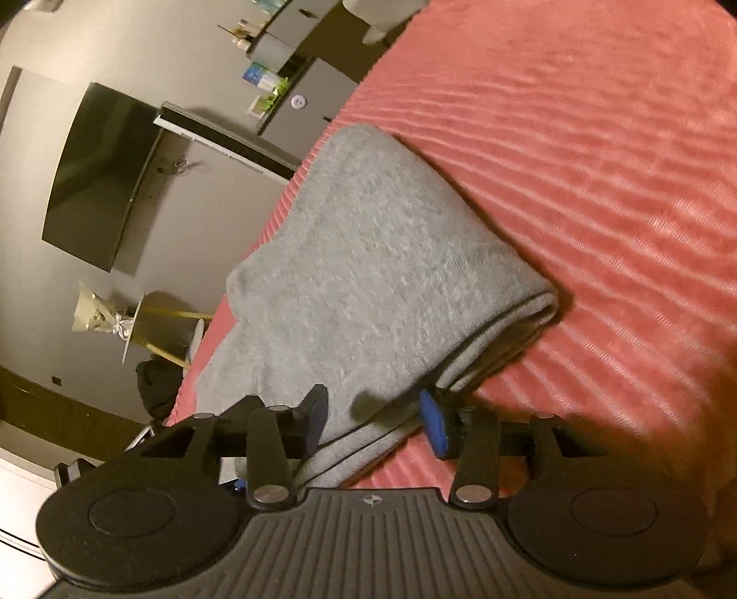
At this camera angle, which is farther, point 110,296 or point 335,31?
point 110,296

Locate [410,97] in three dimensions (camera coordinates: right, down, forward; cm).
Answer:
(3.9, -22.1, 30.8)

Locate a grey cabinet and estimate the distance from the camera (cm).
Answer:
(299, 101), 115.8 cm

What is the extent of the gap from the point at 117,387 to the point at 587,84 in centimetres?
295.7

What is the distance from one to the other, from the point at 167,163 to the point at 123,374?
62.16 inches

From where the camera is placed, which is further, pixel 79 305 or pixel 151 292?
pixel 151 292

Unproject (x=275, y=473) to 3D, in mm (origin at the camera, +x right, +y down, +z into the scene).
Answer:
(-20, 33, 62)

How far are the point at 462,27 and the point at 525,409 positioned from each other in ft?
1.292

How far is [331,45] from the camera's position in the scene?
42.91 inches

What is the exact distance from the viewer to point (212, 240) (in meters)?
1.821

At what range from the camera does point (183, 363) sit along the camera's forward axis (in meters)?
1.720

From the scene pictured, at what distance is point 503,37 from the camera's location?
0.219m

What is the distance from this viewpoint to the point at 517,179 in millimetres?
172

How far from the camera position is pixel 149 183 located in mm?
1496

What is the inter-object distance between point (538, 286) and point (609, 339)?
0.119 ft

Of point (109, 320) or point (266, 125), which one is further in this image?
point (109, 320)

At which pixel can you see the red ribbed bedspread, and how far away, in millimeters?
(599,161), 131 millimeters

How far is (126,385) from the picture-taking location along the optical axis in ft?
6.912

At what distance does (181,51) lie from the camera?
109.9cm

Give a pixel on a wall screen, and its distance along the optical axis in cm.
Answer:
[96, 180], 127.5 cm
